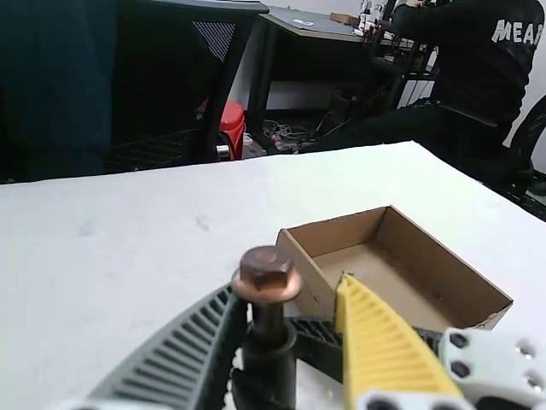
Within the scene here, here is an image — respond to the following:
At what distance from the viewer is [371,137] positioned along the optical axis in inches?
64.82

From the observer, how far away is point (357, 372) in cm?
8.3

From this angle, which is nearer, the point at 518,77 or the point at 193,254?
the point at 193,254

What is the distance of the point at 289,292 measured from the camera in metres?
0.12

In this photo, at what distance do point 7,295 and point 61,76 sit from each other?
34.7 centimetres

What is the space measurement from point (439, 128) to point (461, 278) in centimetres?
128.5

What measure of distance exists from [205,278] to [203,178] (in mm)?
203

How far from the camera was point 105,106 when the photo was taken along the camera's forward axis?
619mm

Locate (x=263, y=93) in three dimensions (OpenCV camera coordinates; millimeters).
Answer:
(-73, -722, 2452)

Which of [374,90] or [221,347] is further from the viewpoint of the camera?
[374,90]

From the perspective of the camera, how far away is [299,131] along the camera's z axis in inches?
99.19

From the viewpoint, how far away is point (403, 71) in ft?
6.78

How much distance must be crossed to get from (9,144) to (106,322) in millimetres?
430

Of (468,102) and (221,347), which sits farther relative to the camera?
(468,102)

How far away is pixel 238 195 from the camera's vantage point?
1.820 feet

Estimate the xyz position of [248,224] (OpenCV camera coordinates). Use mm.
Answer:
(-34, 22, 499)

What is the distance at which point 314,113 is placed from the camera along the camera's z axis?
2.78 meters

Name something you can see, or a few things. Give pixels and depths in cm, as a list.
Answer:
- black sleeve (269,355): 13.0 cm
